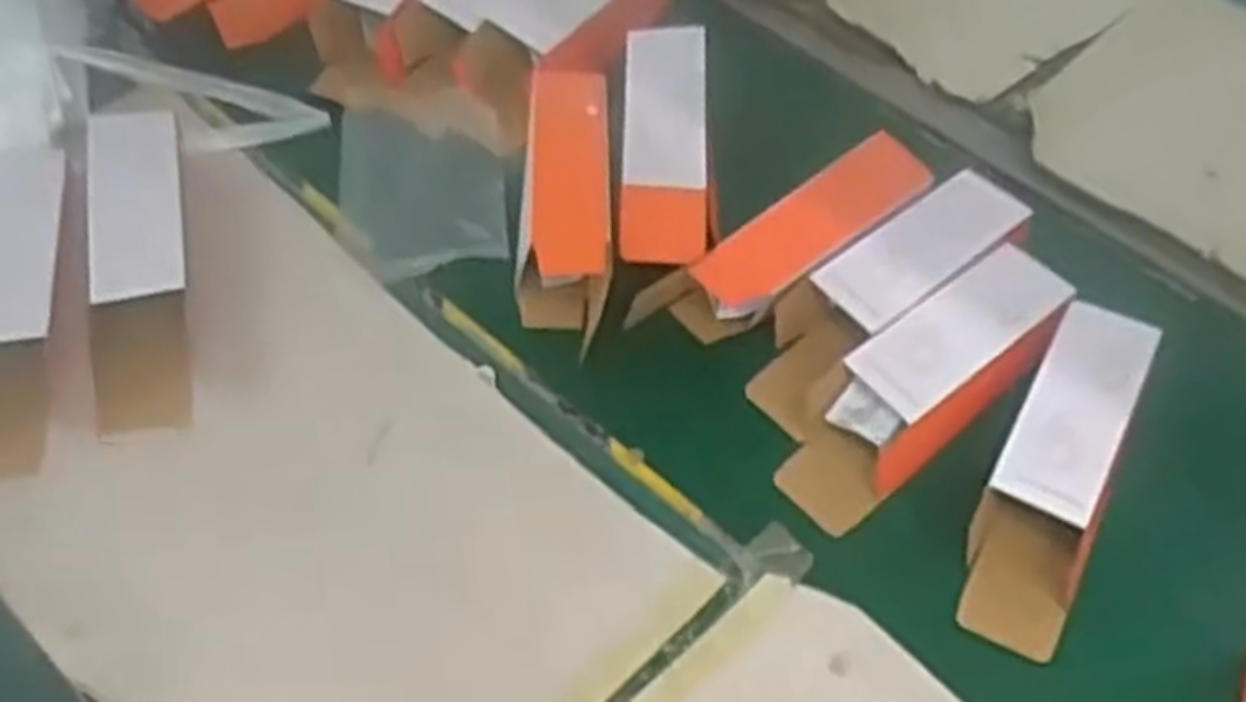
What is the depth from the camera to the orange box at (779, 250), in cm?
90.6
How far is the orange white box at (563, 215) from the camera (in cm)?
93.0
